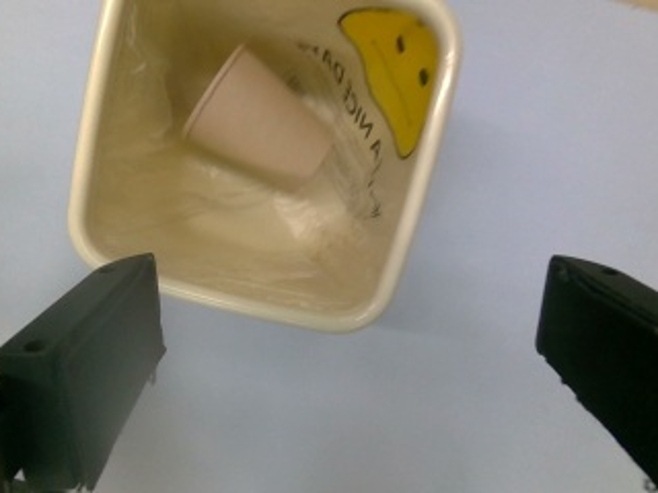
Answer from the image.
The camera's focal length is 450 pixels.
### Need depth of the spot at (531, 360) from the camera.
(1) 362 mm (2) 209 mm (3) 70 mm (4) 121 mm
(1)

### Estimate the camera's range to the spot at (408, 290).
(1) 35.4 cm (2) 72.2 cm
(1)

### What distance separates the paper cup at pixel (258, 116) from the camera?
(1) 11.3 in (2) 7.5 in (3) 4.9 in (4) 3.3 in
(1)

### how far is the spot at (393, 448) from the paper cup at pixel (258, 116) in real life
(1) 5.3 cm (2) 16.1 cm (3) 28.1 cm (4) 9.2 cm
(3)

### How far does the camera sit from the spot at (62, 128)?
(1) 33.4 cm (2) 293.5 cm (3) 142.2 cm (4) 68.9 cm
(1)

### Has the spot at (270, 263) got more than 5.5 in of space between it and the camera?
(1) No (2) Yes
(2)

